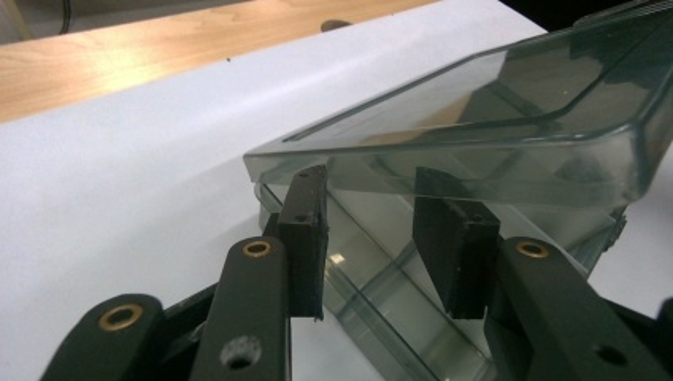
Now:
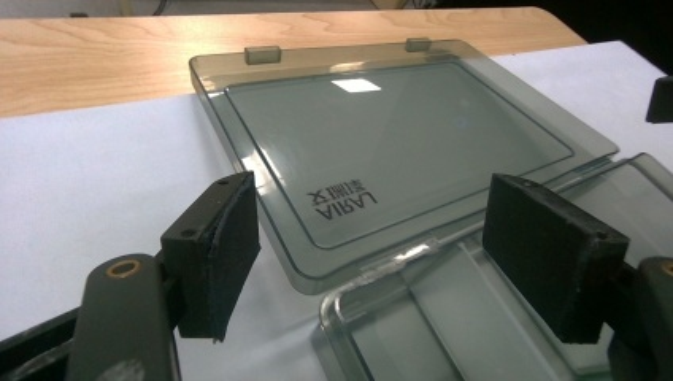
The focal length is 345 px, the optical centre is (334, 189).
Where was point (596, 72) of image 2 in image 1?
[460, 18]
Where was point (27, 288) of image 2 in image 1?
[53, 231]
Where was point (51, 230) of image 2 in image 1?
[56, 195]
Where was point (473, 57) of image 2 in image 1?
[362, 22]
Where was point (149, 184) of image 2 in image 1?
[120, 154]
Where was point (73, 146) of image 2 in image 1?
[52, 138]
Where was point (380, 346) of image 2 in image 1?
hidden
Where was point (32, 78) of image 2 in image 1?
out of view
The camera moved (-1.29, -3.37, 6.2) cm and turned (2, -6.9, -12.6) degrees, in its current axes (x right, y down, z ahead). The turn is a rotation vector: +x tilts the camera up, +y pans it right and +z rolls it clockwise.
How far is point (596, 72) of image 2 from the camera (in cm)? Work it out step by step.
Same point in image 1: (460, 18)
Lens distortion: small
Corrected for the turn = (460, 18) rotated by (-2, 6.9, 12.6) degrees = (542, 60)
Disparity in x = 542 - 596 = -54 px
Pixels from centre = 542 - 334 = 208 px
Depth = (focal length * move right - pixels from centre * move ahead) / disparity = (345 * (-1.29) - 208 * 6.2) / (-54) = (-445.05 - 1289.6) / (-54) = -1734.65 / (-54) = 32.1 cm
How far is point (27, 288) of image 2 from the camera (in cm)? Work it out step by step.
Same point in image 1: (53, 231)
Lens distortion: small
Corrected for the turn = (53, 231) rotated by (-2, 6.9, 12.6) degrees = (112, 186)
Disparity in y = 186 - 288 = -102 px
Pixels from centre = 186 - 189 = -3 px
Depth = (focal length * move down - pixels from centre * move ahead) / disparity = (345 * (-3.37) - (-3) * 6.2) / (-102) = (-1162.65 - (-18.6)) / (-102) = -1144.05 / (-102) = 11.2 cm
